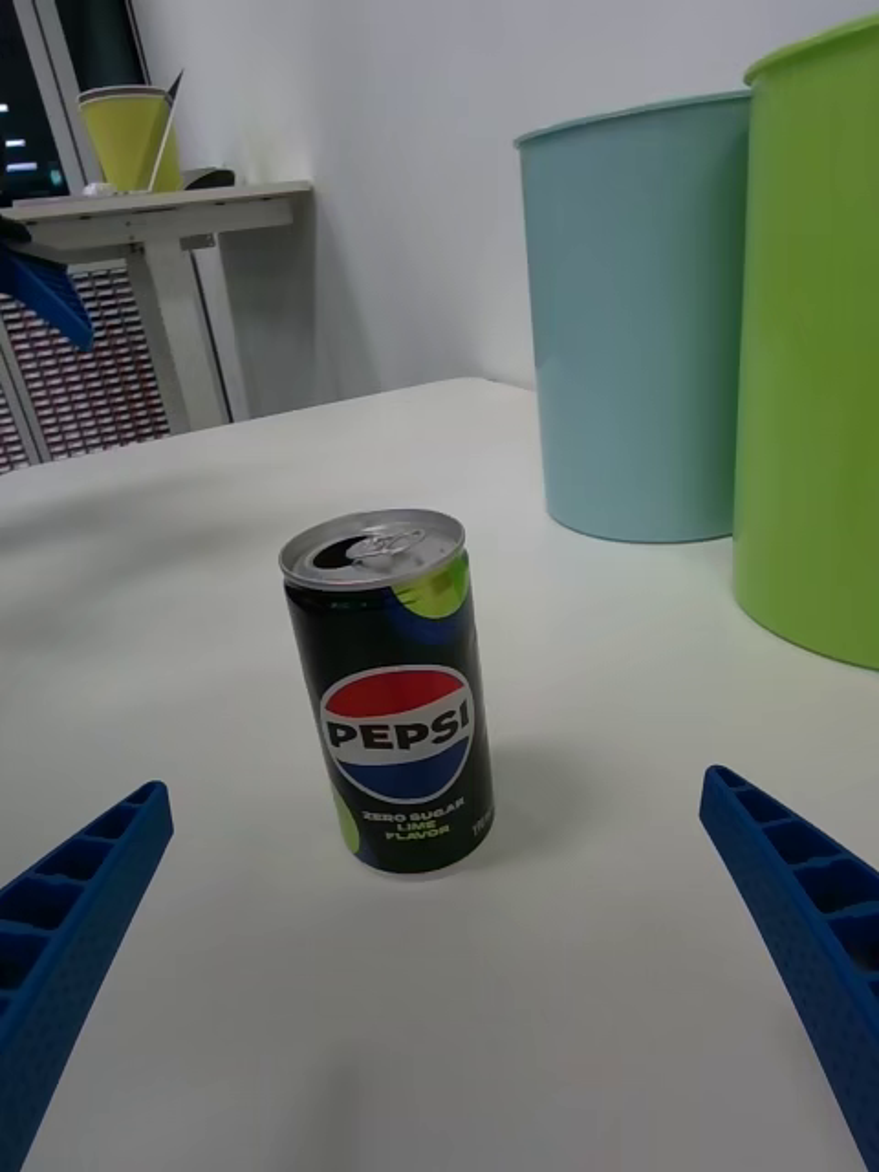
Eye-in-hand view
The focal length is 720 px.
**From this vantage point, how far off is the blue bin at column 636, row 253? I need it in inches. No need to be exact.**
It's roughly 14 inches from the lens.

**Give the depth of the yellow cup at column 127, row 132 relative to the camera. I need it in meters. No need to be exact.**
Maybe 1.56 meters.

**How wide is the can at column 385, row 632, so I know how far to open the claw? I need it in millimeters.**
It measures about 48 millimeters.

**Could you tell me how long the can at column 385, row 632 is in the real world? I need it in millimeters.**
It's 109 millimeters long.

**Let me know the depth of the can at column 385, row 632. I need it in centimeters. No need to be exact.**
It's 18 centimeters away.

